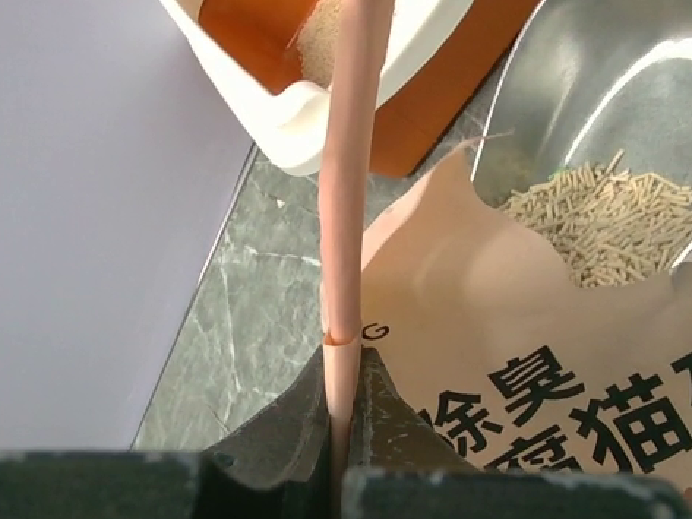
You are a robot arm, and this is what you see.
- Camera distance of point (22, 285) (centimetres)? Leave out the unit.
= 61.3
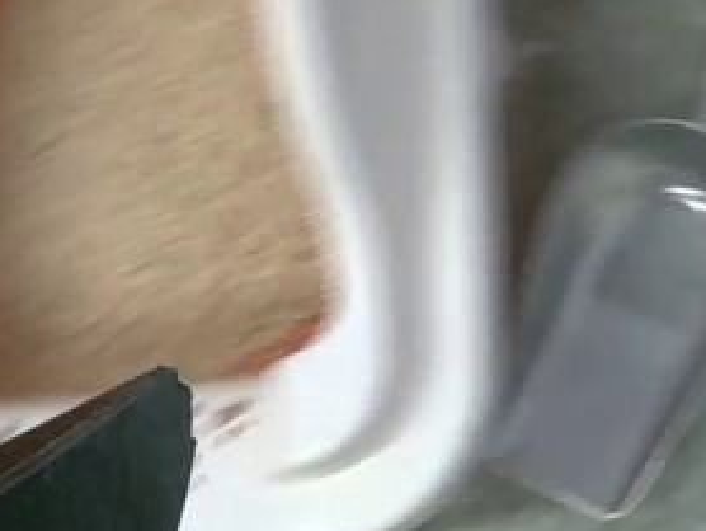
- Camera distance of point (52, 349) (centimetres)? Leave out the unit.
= 43.6
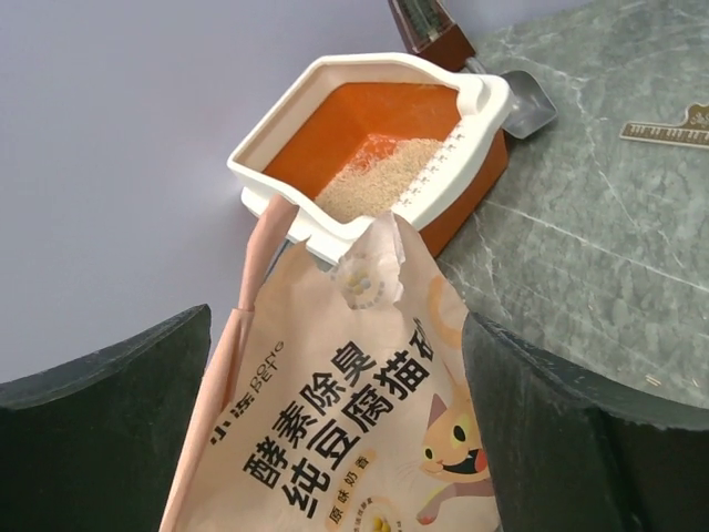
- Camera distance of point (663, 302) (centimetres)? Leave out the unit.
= 37.2
